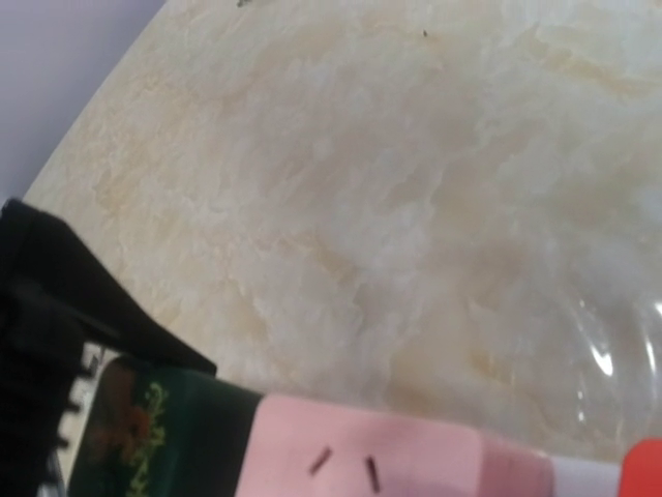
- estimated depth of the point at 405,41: 29 centimetres
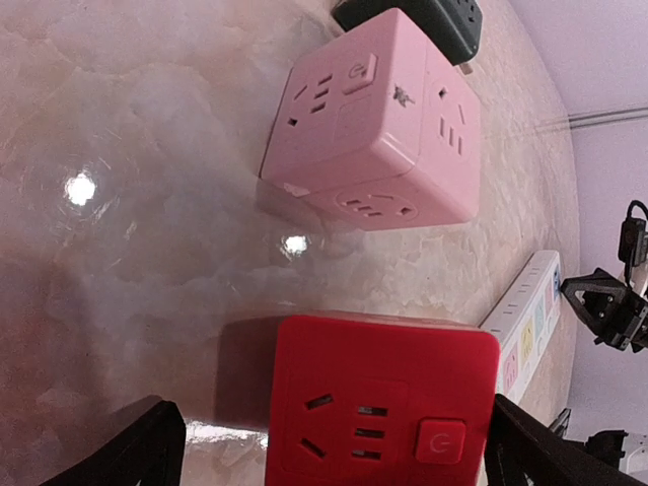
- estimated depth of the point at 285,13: 14 centimetres
